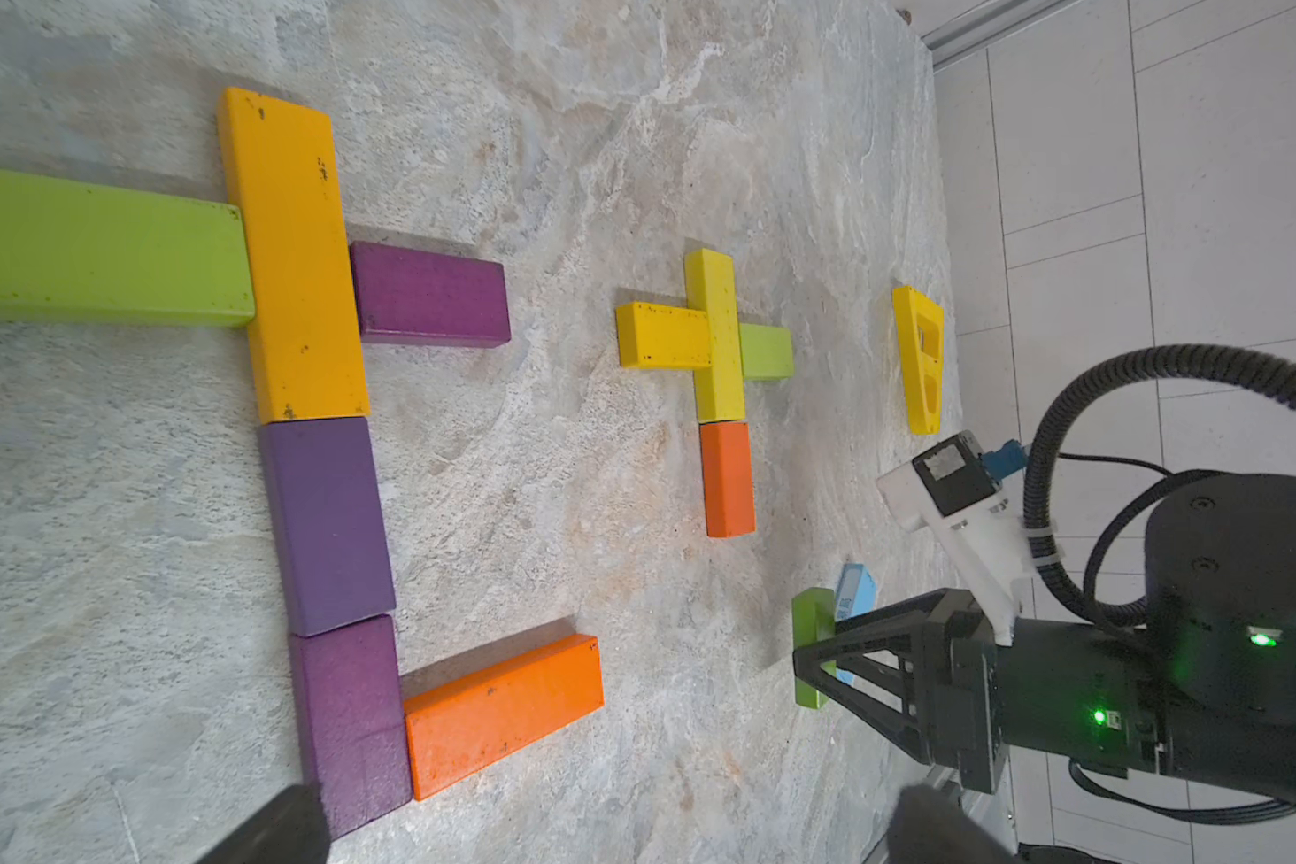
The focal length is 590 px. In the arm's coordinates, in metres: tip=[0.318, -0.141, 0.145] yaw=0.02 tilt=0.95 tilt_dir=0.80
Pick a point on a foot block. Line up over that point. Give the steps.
Foot block: pixel (490, 713)
Spot straight below the gripper: (334, 689)
Error right in the picture ≈ 0.056 m
Error up in the picture ≈ -0.016 m
Picture right, in the arm's axes = (cos(yaw), sin(yaw)) = (cos(0.02), sin(0.02)) = (1.000, 0.020)
Picture up, in the arm's axes = (-sin(yaw), cos(yaw)) = (-0.020, 1.000)
Move = error right · picture right + error up · picture up = 0.056 · (1.000, 0.020) + (-0.016) · (-0.020, 1.000) = (0.056, -0.015) m
Target = tip + move = (0.318, -0.141) + (0.056, -0.015) = (0.374, -0.156) m
Length of the move = √(0.056² + (-0.015)²) = 0.058 m
Lined up already (within 0.02 m)? 0.058 ≥ 0.02, so no
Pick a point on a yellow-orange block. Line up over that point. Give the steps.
Yellow-orange block: pixel (278, 137)
Spot straight below the gripper: (334, 689)
Error right in the picture ≈ -0.027 m
Error up in the picture ≈ 0.152 m
Picture right, in the arm's axes = (cos(yaw), sin(yaw)) = (cos(0.02), sin(0.02)) = (1.000, 0.020)
Picture up, in the arm's axes = (-sin(yaw), cos(yaw)) = (-0.020, 1.000)
Move = error right · picture right + error up · picture up = -0.027 · (1.000, 0.020) + 0.152 · (-0.020, 1.000) = (-0.030, 0.151) m
Target = tip + move = (0.318, -0.141) + (-0.030, 0.151) = (0.288, 0.010) m
Length of the move = √((-0.030)² + 0.151²) = 0.154 m
Lined up already (within 0.02 m)? 0.154 ≥ 0.02, so no
